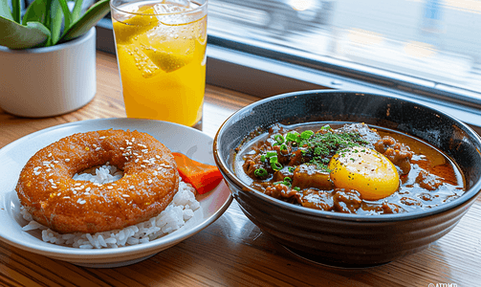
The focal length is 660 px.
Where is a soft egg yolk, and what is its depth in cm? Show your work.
Location: (364, 172)
Opposite edges: (330, 161), (398, 185)
Span in pixels = √((398 - 330)² + (185 - 161)²) = 72 px
True span ≈ 4.5 cm
Depth = focal length · true span / span in pixels = 660 · 4.5 / 72 = 41.2 cm
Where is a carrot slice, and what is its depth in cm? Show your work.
Location: (197, 173)
Opposite edges: (172, 153), (216, 185)
Span in pixels = √((216 - 172)² + (185 - 153)²) = 54 px
True span ≈ 3.7 cm
Depth = focal length · true span / span in pixels = 660 · 3.7 / 54 = 45.2 cm
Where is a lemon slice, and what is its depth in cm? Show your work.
Location: (167, 59)
Opposite edges: (142, 51), (187, 63)
Span in pixels = √((187 - 142)² + (63 - 51)²) = 47 px
True span ≈ 3.5 cm
Depth = focal length · true span / span in pixels = 660 · 3.5 / 47 = 49.1 cm
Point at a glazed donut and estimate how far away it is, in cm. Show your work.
Location: (98, 198)
Opposite edges: (18, 192), (177, 171)
Span in pixels = √((177 - 18)² + (192 - 171)²) = 160 px
True span ≈ 10.1 cm
Depth = focal length · true span / span in pixels = 660 · 10.1 / 160 = 41.7 cm
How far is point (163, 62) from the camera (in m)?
0.504
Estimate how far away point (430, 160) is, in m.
0.441
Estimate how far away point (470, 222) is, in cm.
45.5
